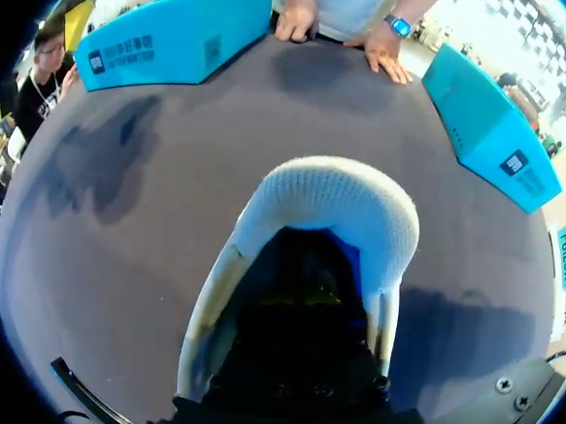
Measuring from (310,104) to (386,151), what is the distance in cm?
11.1

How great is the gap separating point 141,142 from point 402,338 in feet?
1.070

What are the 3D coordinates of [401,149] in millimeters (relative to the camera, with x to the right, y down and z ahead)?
(145, -77, 214)

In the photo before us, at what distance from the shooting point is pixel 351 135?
0.212m

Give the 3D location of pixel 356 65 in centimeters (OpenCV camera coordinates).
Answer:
(14.0, -29.3, 31.0)

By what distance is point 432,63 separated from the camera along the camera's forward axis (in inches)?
11.29

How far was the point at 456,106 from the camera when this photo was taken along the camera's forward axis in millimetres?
225

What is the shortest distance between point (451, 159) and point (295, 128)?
24.5 centimetres

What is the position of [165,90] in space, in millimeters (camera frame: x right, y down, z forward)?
(-177, -175, 225)

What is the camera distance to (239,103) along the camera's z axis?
0.712 ft

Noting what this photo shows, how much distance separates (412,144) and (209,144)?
0.818ft

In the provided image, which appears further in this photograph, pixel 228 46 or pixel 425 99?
pixel 425 99

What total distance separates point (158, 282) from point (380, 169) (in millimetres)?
232

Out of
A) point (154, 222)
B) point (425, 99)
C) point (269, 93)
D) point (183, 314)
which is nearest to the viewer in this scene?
point (183, 314)

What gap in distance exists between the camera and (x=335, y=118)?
0.726 ft

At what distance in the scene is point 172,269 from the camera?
136 millimetres

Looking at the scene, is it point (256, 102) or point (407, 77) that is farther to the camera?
point (407, 77)

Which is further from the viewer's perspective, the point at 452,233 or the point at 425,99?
the point at 425,99

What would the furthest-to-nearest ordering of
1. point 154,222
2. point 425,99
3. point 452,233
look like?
point 425,99 > point 452,233 > point 154,222

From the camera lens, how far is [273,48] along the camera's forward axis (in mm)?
306

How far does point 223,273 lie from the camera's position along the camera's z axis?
2.96 inches

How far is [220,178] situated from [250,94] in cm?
13.1

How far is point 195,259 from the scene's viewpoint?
14.2 centimetres
